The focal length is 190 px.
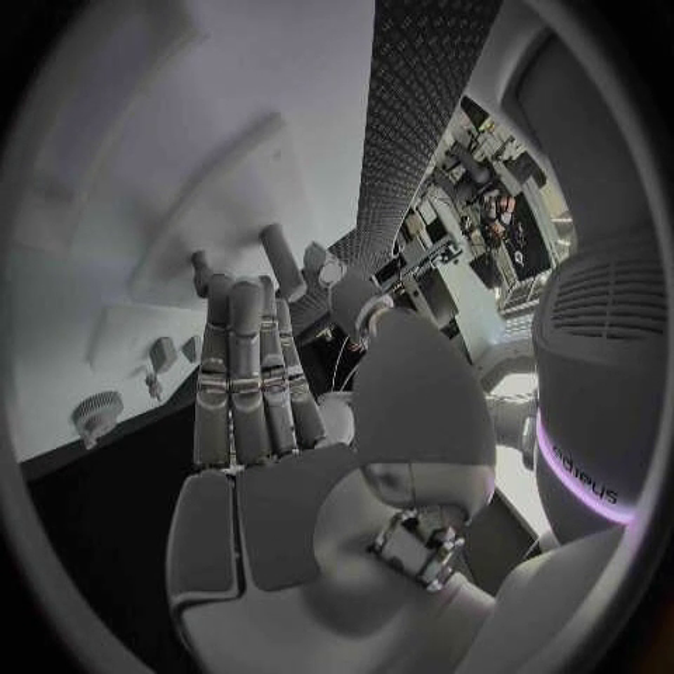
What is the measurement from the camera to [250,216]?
0.098 meters

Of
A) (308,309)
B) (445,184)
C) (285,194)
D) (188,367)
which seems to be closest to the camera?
(285,194)

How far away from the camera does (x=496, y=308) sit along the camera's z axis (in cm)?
245.3

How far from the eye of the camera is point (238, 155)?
2.44 inches

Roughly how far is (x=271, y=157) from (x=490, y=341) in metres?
3.841

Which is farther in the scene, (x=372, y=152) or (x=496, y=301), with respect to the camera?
(x=496, y=301)

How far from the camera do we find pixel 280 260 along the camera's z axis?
11.2 cm

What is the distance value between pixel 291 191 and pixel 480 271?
3203mm

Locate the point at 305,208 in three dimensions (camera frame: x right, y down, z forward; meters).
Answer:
(-0.020, -0.077, 0.129)

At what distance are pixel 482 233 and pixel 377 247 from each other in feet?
8.737

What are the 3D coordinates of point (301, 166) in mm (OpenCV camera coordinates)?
(-18, -80, 93)

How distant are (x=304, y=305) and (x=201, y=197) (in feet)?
1.026

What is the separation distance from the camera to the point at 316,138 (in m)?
0.081

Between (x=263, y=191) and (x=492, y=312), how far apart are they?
3675mm

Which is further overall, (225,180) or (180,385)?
(180,385)

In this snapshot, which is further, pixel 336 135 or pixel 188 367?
pixel 188 367

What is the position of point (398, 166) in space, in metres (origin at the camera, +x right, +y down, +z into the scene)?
(0.067, -0.137, 0.154)

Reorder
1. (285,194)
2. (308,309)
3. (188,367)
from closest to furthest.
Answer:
1. (285,194)
2. (188,367)
3. (308,309)

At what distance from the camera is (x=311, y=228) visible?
0.157m

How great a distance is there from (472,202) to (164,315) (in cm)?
277.2

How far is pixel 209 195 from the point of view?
2.66 inches

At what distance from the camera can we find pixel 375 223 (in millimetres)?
254

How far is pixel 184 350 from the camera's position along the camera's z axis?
0.150m
